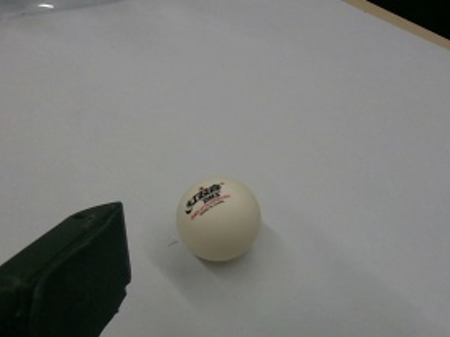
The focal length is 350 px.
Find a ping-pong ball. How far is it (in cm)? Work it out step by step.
Pixel: (217, 209)
Edge pixels: (177, 219), (259, 219)
Size in pixels = 259 - 177 = 82 px
Actual size ≈ 3.6 cm
Depth = focal length · actual size / size in pixels = 350 · 3.6 / 82 = 15.4 cm
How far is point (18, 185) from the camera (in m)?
0.186
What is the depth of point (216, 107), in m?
0.257
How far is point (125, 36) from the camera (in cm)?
30.6
